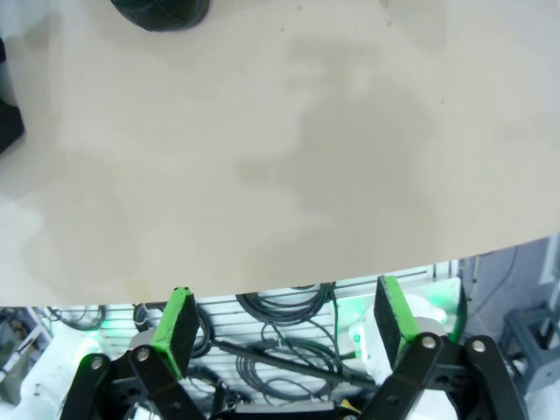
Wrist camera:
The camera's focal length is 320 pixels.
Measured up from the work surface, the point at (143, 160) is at 0.0 centimetres.
